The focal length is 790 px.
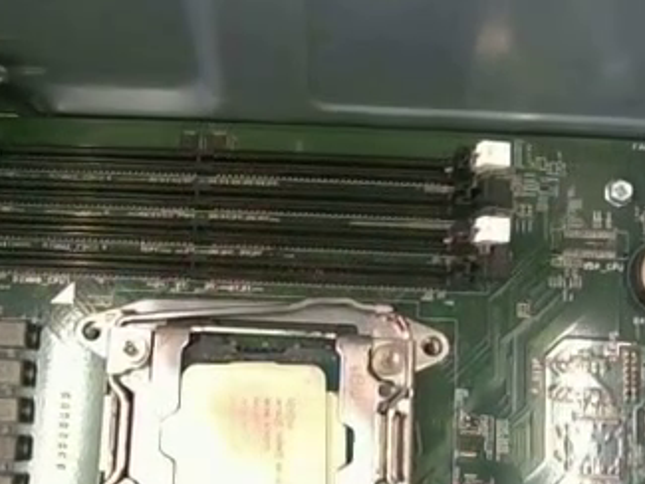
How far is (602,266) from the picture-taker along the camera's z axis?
231 mm

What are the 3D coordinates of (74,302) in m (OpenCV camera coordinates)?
(-0.071, 0.017, 0.221)

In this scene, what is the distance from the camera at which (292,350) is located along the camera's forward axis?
8.54 inches

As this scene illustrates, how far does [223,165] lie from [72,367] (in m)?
0.072

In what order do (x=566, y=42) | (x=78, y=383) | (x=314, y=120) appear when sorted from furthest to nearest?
(x=314, y=120), (x=78, y=383), (x=566, y=42)

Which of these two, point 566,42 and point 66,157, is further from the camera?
point 66,157

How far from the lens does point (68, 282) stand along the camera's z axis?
0.222m

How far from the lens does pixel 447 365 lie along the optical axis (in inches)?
8.72

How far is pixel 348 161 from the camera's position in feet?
0.756

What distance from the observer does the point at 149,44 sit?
204mm

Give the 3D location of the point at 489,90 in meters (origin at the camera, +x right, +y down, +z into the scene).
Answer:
(0.044, -0.040, 0.221)

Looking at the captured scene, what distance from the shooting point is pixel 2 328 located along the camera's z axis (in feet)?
0.694

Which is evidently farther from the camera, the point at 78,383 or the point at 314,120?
the point at 314,120

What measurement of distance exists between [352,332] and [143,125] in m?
0.087

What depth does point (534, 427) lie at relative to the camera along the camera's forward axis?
0.218 meters

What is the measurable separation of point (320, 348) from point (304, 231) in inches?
1.33

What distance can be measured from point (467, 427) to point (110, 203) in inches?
4.72

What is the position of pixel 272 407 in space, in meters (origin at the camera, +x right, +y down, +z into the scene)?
(-0.013, 0.045, 0.208)

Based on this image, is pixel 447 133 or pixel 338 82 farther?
pixel 447 133

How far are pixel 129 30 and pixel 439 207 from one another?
0.096m

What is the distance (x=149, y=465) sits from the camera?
0.666 feet

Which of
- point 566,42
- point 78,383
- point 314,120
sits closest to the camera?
point 566,42

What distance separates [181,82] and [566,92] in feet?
0.342
